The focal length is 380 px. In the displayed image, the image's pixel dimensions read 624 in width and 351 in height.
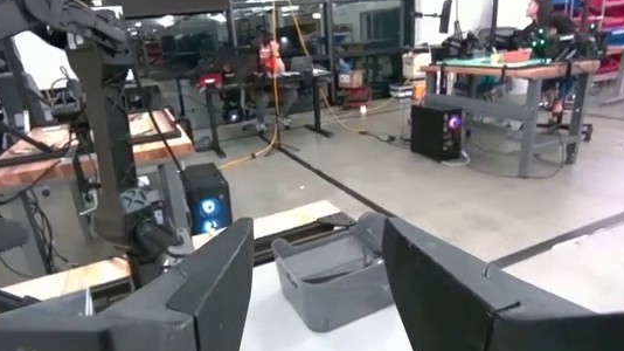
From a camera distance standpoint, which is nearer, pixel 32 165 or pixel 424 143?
pixel 32 165

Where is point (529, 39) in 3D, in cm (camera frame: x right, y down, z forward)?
(173.8, -108.8, 309.1)

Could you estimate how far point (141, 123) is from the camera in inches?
68.87

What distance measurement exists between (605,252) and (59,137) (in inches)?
106.29

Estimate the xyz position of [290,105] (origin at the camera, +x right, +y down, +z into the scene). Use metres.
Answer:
(-0.253, -0.796, 4.333)

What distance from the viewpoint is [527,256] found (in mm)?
2047

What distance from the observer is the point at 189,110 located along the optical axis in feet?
13.578

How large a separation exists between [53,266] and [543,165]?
3.421m

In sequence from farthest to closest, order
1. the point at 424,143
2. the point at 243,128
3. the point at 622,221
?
the point at 243,128
the point at 424,143
the point at 622,221

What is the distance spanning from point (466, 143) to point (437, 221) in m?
1.656

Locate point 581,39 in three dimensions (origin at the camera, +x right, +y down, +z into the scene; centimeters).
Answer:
(197.3, -99.9, 285.4)

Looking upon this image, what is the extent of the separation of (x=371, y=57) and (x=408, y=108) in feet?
2.889

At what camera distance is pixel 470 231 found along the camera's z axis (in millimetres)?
2307

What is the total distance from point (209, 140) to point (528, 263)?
3295 mm

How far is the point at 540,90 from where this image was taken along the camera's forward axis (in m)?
2.804

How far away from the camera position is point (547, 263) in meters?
1.973

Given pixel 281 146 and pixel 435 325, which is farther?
pixel 281 146

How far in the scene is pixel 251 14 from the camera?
4451 millimetres

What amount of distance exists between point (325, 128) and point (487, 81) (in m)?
1.901

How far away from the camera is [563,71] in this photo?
2.783 m

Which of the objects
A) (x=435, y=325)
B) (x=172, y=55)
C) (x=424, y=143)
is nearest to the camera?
(x=435, y=325)

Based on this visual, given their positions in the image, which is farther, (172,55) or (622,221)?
(172,55)

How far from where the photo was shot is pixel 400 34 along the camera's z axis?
537.4 centimetres
